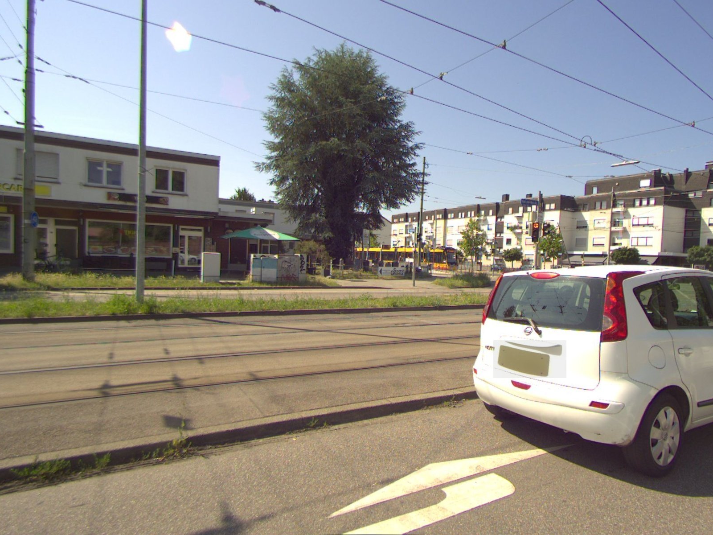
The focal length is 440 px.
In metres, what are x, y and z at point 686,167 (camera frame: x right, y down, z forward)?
(48.70, -14.13, 63.18)

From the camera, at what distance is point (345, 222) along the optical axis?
38.2 meters

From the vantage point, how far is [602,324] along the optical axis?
3.17m

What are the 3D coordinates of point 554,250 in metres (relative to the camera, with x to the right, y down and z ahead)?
(27.97, -2.35, 61.16)

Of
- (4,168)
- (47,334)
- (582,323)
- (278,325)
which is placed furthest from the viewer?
(4,168)

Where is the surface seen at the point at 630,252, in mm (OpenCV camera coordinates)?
(37874, -1959, 59307)

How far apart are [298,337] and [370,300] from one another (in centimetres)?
477

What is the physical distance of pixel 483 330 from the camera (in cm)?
407

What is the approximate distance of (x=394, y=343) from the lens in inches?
300

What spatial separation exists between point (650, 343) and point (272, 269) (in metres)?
20.7

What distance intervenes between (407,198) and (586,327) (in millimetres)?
38824

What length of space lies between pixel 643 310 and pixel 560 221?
2938 inches

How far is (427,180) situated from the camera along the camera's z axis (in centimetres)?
4077

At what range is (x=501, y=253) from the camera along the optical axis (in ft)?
248

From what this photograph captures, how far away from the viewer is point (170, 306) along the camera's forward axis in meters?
10.1

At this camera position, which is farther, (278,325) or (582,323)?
(278,325)

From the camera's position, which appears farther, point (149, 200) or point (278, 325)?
point (149, 200)

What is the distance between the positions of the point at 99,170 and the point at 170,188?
11.6 ft

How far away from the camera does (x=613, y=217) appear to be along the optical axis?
6660 cm

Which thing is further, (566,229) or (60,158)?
(566,229)

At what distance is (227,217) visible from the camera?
30564mm

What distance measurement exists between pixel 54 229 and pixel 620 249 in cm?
6342

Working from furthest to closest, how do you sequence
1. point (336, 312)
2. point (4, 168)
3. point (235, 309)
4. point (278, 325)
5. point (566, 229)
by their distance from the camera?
point (566, 229), point (4, 168), point (336, 312), point (235, 309), point (278, 325)
